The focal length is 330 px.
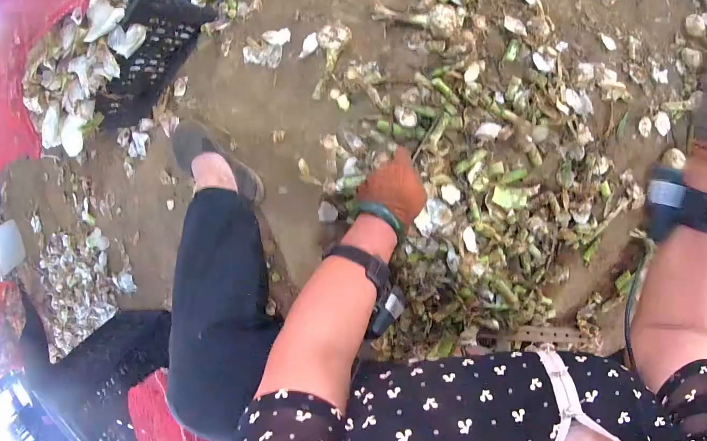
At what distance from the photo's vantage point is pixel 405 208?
1.321 feet

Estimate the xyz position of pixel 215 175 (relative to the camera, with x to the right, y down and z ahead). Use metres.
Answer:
(-0.225, -0.074, 0.497)

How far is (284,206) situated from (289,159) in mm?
92

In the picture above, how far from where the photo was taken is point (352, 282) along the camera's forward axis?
0.311 m

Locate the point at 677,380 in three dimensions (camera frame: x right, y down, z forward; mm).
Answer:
(236, 120, 130)

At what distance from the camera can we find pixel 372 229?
38.1 cm

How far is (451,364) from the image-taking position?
0.215 meters

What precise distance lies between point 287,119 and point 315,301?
0.347 m

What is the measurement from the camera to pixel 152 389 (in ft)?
1.348

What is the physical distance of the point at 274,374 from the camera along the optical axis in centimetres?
23.7

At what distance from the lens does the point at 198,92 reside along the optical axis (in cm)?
55.7

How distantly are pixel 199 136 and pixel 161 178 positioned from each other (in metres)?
0.148

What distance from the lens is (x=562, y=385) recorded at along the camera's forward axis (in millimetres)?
164

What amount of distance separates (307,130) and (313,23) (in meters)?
0.178

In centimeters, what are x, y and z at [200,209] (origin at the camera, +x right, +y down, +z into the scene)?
(-23.0, -1.8, 45.4)

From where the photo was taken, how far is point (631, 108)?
0.354m
